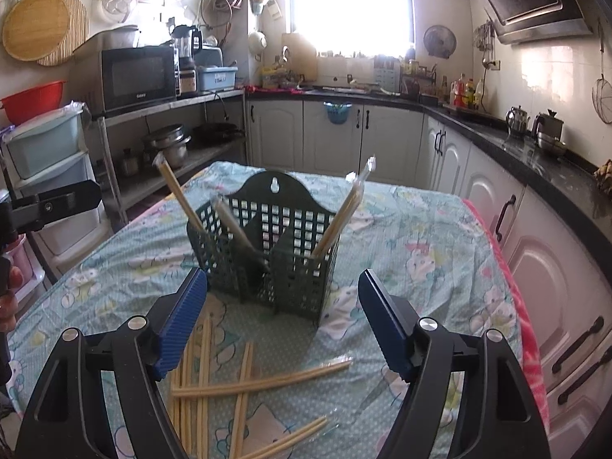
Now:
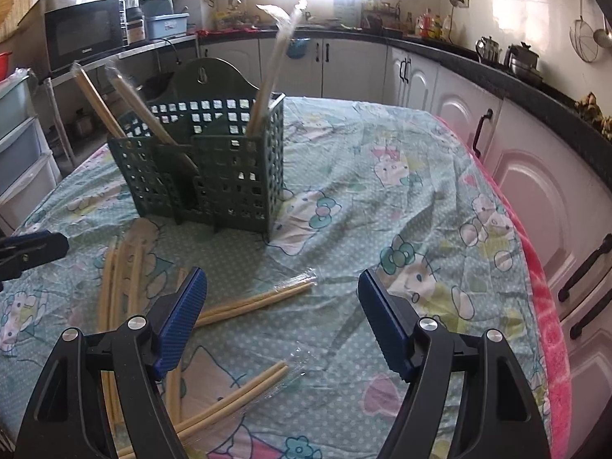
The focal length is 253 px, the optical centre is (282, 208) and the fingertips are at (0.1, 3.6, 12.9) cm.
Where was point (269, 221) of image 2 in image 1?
[321, 313]
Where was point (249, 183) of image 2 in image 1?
[309, 284]
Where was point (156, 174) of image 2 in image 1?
[229, 264]
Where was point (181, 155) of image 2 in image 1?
[259, 259]
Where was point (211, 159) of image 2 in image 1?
[282, 266]
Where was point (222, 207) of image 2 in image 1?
[284, 299]
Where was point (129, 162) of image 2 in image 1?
[206, 250]
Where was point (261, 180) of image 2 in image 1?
[321, 287]
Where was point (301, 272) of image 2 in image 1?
[342, 353]
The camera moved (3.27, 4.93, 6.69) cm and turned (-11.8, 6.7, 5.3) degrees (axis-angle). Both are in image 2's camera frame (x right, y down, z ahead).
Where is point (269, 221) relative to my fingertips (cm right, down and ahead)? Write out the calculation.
Match in image 1: (321, 313)
Lens distortion: too large to triangulate
Depth ≈ 23.3 cm
Right of the camera = (x - centre x) · depth / focal length = (269 - 282) · 23.3 / 253 = -1.2 cm
Down from the camera = (y - centre y) · depth / focal length = (221 - 208) · 23.3 / 253 = 1.2 cm
From the fingertips = (right, down, depth) - fingertips = (-1.2, 1.2, 23.3) - (0.1, 3.6, 12.9) = (-1.3, -2.4, 10.4) cm
Between the fingers? no
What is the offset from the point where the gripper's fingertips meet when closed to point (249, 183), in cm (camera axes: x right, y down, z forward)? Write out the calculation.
Match in image 1: (309, 284)
Lens distortion: too large to triangulate
Depth ≈ 21.1 cm
Right of the camera = (x - centre x) · depth / focal length = (249 - 282) · 21.1 / 253 = -2.8 cm
Down from the camera = (y - centre y) · depth / focal length = (183 - 208) · 21.1 / 253 = -2.1 cm
From the fingertips = (right, down, depth) - fingertips = (-2.8, -2.1, 21.1) - (0.1, 3.6, 12.9) = (-2.9, -5.7, 8.2) cm
Between the fingers? no
